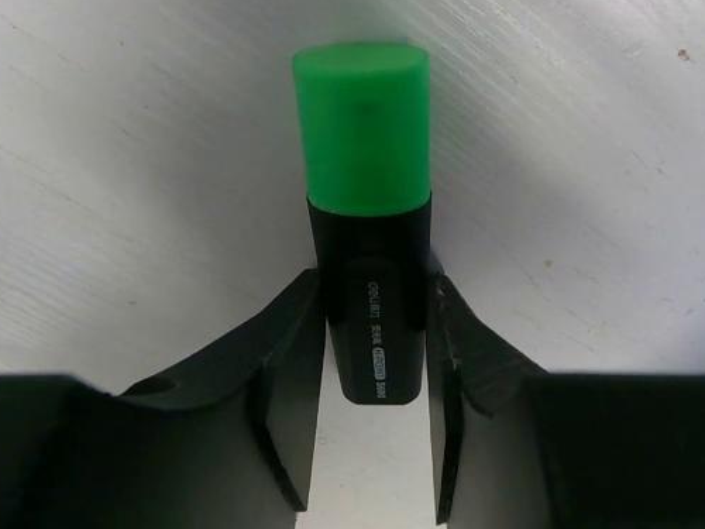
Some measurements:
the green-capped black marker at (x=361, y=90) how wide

It's about 2.6 cm across.

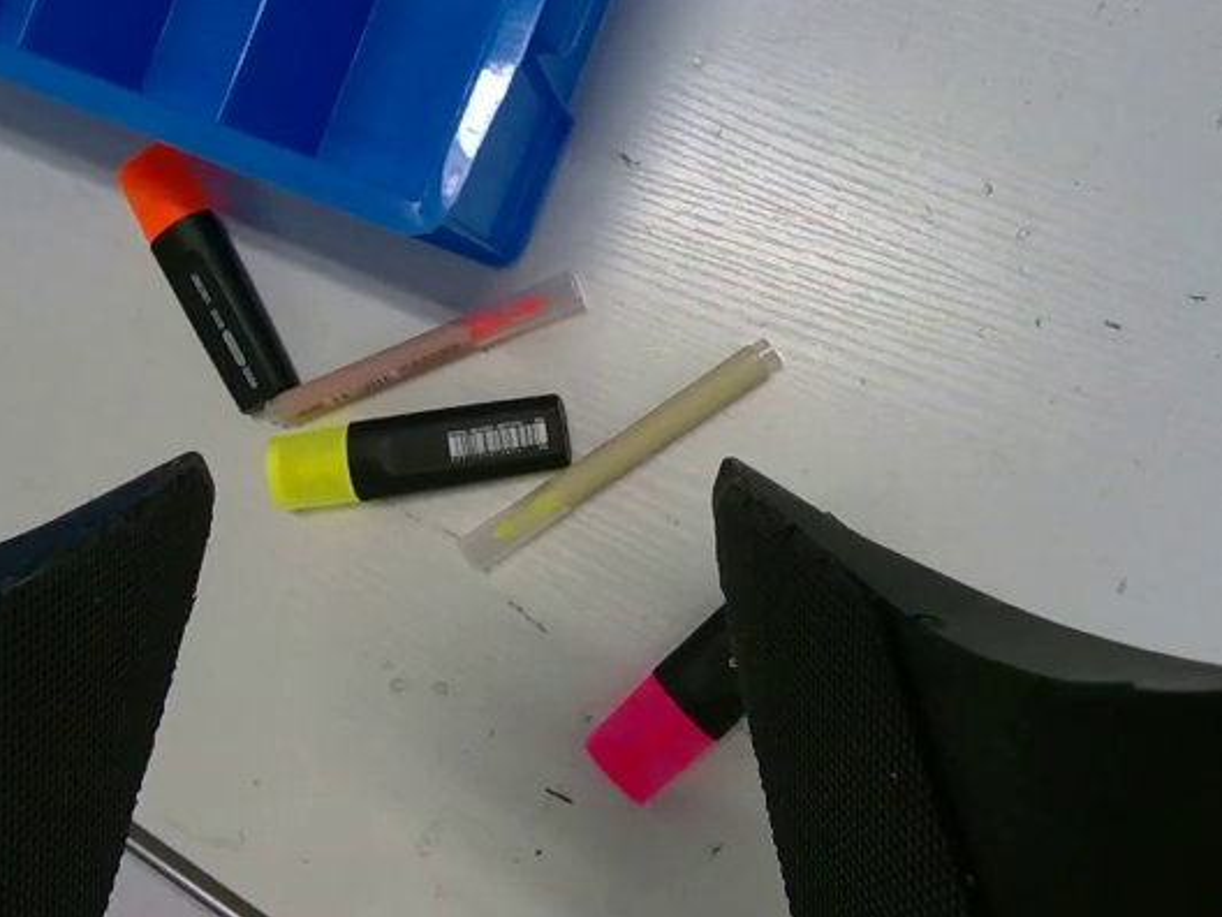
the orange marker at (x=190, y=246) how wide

It's about 2.6 cm across.

